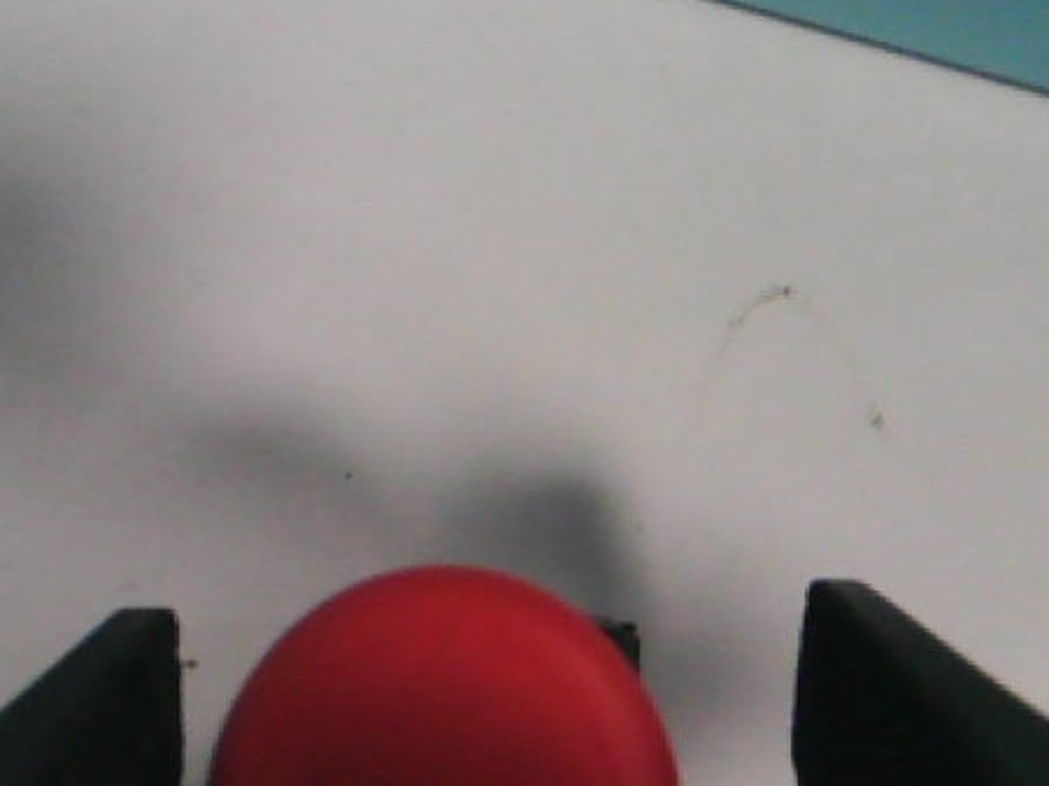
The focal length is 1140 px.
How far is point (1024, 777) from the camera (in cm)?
7.3
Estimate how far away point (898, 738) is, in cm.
8.9
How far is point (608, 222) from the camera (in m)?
0.177
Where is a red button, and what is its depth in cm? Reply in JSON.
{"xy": [445, 749], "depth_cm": 9.7}
